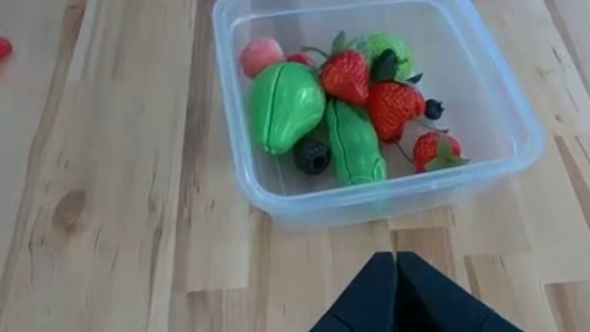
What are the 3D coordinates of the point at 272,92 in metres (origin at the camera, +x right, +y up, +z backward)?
(-0.013, 0.046, -0.309)

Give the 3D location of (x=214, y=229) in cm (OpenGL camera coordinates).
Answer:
(-4.9, -4.0, -30.4)

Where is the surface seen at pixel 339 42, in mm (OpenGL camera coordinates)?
(31, 82, -322)

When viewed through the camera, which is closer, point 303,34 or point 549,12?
point 303,34

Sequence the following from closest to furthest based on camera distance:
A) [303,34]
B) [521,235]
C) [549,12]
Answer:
[521,235], [303,34], [549,12]

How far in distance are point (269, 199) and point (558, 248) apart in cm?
19.4

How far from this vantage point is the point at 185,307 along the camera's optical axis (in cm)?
27.7

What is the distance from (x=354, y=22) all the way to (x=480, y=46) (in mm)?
91

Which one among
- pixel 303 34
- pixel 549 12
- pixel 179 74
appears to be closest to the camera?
pixel 303 34

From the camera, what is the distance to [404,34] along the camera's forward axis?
35.7 centimetres

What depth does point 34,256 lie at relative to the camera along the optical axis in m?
0.297

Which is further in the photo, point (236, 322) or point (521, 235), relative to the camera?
point (521, 235)

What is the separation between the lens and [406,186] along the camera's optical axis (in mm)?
250

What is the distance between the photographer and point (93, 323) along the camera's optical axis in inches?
10.79

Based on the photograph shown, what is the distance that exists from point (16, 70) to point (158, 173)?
145 millimetres

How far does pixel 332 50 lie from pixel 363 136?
0.062m

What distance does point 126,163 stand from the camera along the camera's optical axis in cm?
33.3

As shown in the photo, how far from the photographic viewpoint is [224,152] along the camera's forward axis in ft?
1.103

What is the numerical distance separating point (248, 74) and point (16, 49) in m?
0.188

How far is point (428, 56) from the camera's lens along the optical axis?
0.360 metres

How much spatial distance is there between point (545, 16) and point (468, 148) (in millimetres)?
184

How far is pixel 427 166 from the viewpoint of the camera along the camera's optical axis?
0.303m

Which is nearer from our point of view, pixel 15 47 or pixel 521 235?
pixel 521 235
